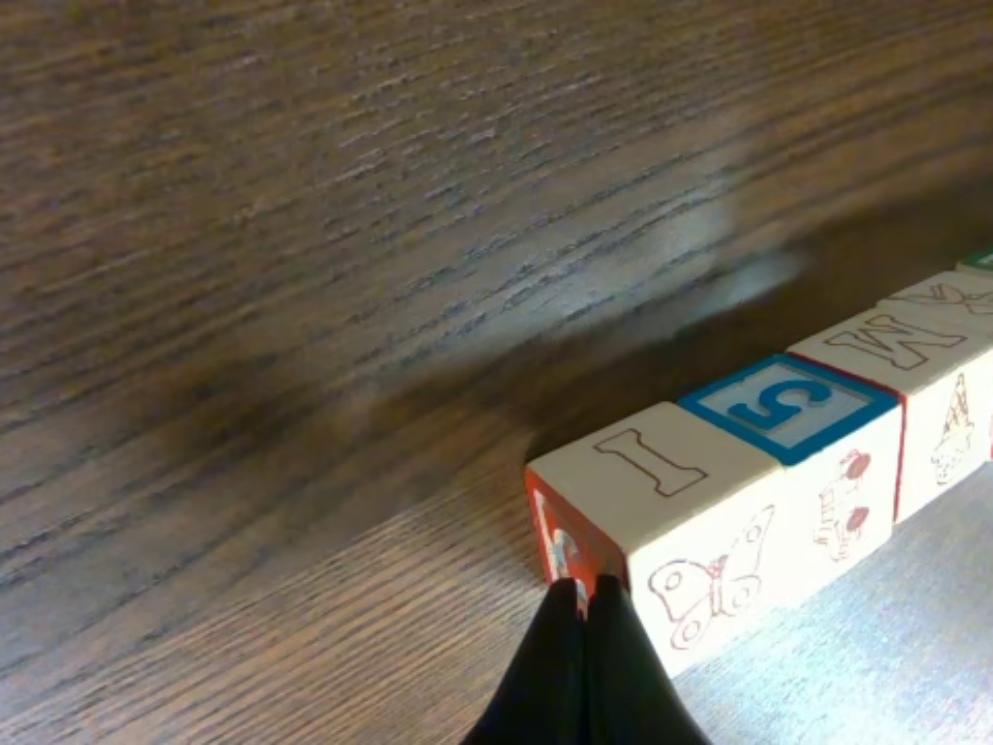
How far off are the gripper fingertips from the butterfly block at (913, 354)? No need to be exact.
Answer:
3 inches.
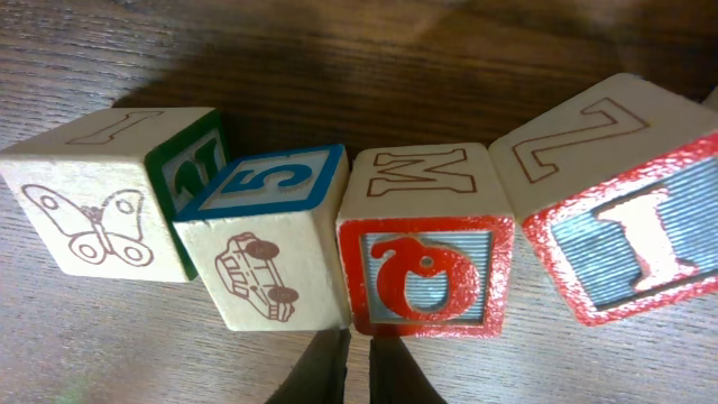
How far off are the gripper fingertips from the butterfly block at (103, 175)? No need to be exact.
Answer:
3 inches.
